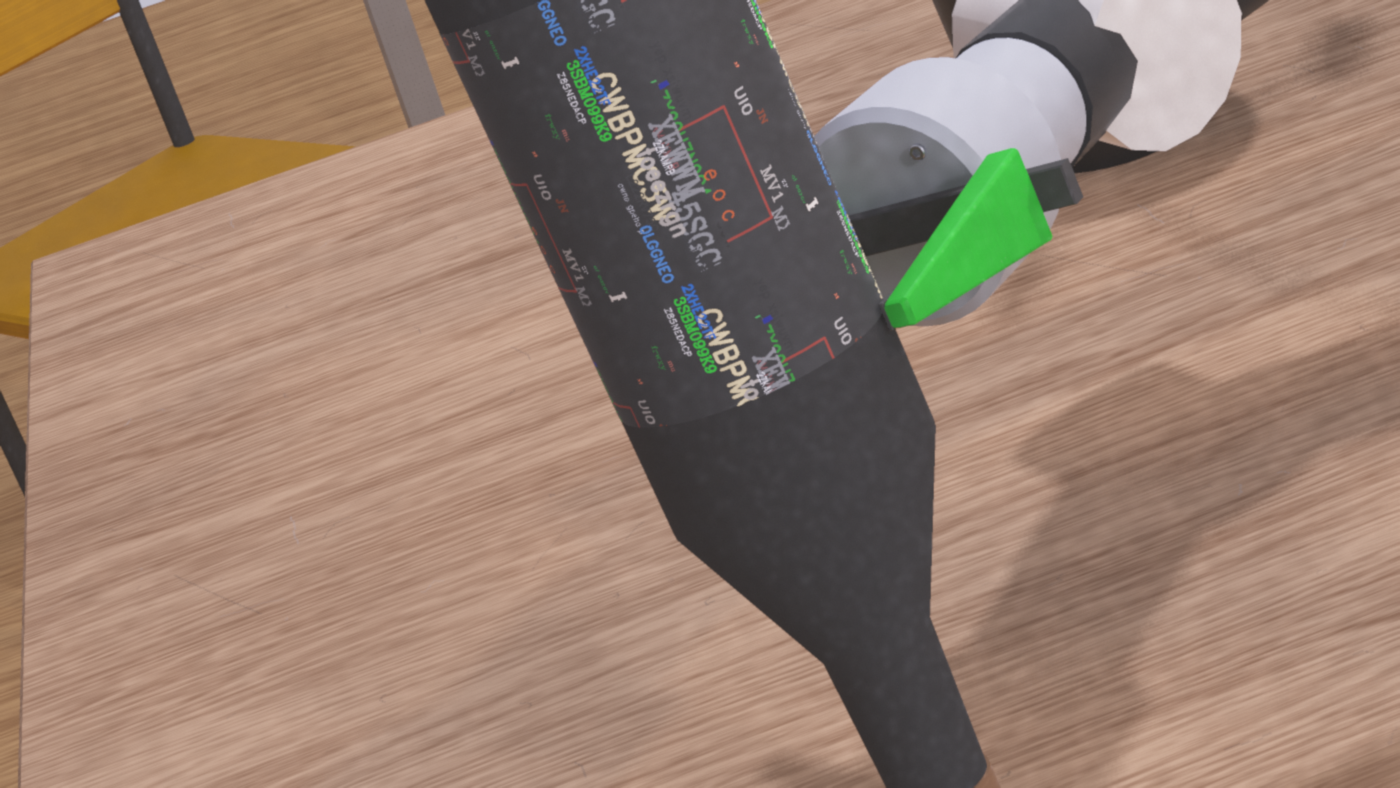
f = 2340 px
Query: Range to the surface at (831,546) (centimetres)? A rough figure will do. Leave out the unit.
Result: 59
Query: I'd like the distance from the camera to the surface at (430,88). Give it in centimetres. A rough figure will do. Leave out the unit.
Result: 352
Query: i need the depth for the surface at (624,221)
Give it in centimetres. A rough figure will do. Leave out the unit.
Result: 57
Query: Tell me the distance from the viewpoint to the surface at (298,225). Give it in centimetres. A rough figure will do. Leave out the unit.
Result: 124
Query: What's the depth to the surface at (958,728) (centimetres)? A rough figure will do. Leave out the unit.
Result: 64
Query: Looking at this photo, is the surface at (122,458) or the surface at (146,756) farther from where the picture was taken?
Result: surface at (122,458)
